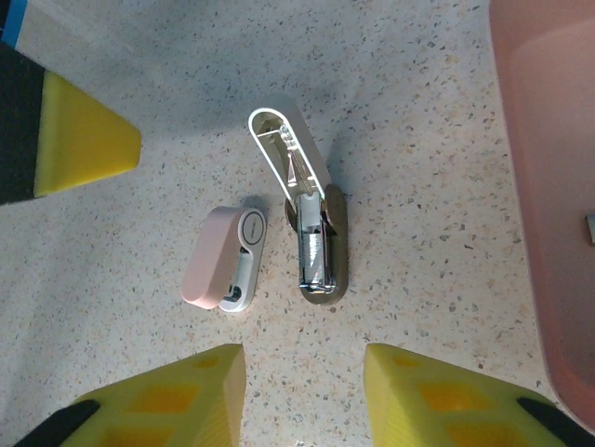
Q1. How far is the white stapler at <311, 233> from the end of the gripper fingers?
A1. roughly 111 millimeters

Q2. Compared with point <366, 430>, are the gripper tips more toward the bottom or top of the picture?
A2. top

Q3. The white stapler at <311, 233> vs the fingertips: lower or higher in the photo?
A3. higher

